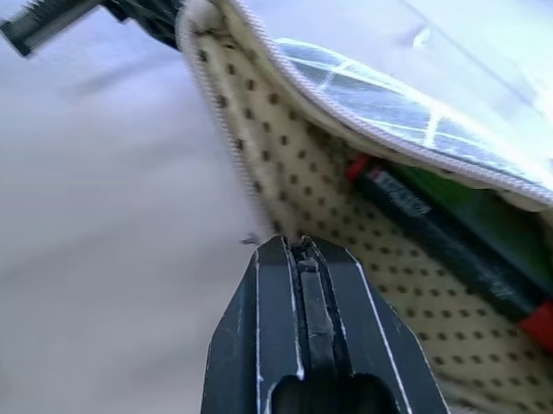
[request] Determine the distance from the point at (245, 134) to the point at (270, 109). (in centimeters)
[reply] 1.0cm
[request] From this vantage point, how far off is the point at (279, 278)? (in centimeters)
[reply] 7.0cm
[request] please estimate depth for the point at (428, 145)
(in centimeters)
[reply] 8.9cm
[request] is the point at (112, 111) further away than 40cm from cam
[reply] no
